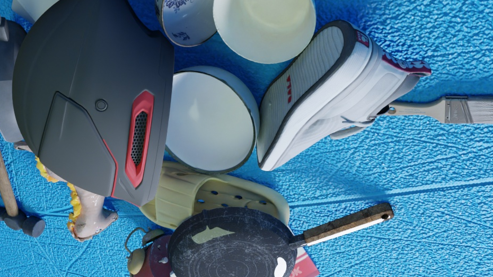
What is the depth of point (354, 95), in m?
0.550
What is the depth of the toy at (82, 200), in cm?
83.5
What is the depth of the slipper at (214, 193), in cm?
75.7
